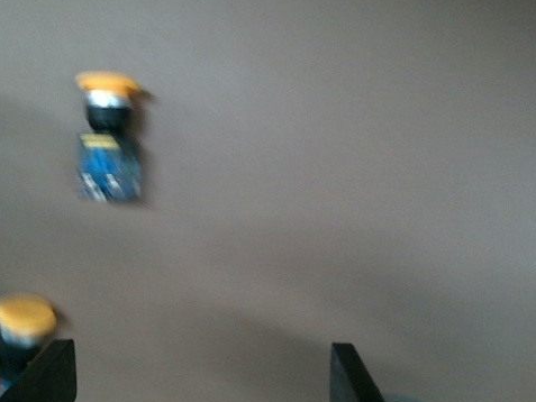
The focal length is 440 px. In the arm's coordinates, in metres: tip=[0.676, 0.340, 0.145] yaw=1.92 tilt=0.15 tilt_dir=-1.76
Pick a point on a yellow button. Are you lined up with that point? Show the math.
Yellow button: pixel (24, 314)
Spot straight below the gripper: (244, 271)
Error right in the image ~ -0.152 m
Error up in the image ~ -0.028 m
Image right, in the arm's axes = (cos(yaw), sin(yaw)) = (cos(1.92), sin(1.92)) = (-0.342, 0.940)
Image up, in the arm's axes = (-sin(yaw), cos(yaw)) = (-0.940, -0.342)
Move = error right * image right + error up * image up = -0.152 * (-0.342, 0.940) + (-0.028) * (-0.940, -0.342) = (0.078, -0.133) m
New position = tip + move = (0.676, 0.340) + (0.078, -0.133) = (0.754, 0.207) m
Length of the move = sqrt(0.078**2 + (-0.133)**2) = 0.154 m
Lined up (within 0.02 m)? 0.154 >= 0.02, so no
